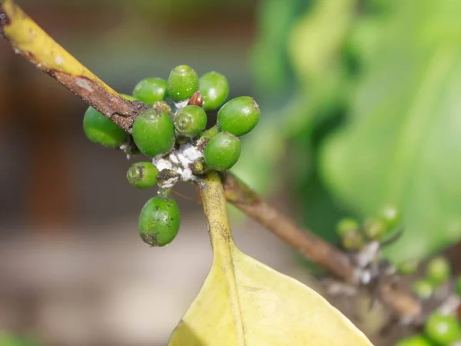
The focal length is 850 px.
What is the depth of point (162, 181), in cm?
20.9
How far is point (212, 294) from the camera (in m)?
0.200
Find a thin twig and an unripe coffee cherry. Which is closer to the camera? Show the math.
Thin twig: pixel (310, 243), depth ≈ 25.8 cm
Unripe coffee cherry: pixel (159, 221), depth ≈ 20.7 cm
Comparison: 20.7 < 25.8
Answer: unripe coffee cherry
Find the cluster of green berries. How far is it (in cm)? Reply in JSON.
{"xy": [177, 138], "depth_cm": 21.1}
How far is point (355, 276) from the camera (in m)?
0.283
